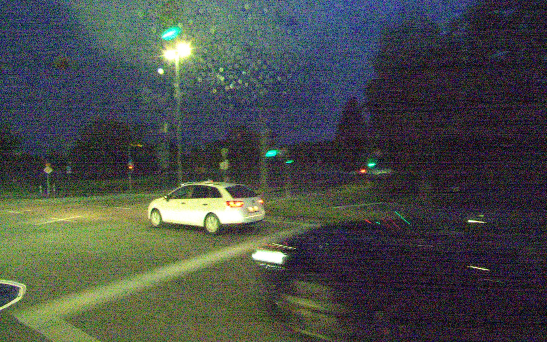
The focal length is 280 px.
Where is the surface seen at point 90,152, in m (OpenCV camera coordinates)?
(-31.26, -3.95, 47.56)

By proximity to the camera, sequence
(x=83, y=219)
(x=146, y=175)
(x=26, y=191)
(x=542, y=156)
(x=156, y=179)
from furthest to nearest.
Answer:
(x=146, y=175)
(x=156, y=179)
(x=26, y=191)
(x=542, y=156)
(x=83, y=219)

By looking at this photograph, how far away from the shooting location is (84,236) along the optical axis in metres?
7.62

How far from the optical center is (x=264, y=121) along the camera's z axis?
12.4 meters

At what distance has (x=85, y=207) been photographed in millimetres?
15496

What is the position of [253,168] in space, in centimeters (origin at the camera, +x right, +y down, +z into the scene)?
(-503, -178, 7068)

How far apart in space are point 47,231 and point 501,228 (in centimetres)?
1080

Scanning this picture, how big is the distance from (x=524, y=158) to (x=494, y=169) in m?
1.62

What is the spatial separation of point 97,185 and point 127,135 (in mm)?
13221

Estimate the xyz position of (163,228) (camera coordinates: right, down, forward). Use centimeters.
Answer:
(-345, 157, 876)

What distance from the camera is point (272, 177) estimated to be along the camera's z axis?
58021 mm

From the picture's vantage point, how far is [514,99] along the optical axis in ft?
55.2

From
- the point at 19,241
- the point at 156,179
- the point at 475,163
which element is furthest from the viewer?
the point at 156,179

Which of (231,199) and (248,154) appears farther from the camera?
(248,154)

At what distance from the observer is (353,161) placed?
32612mm

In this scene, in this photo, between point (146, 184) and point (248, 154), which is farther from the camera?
point (248, 154)

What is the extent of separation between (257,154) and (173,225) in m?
56.3

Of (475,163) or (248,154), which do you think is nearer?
(475,163)

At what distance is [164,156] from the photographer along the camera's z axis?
36.9 m

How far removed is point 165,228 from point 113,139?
4923cm

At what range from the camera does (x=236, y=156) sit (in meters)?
55.5

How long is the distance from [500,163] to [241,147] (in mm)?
52574

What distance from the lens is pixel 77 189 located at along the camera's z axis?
34.9 meters
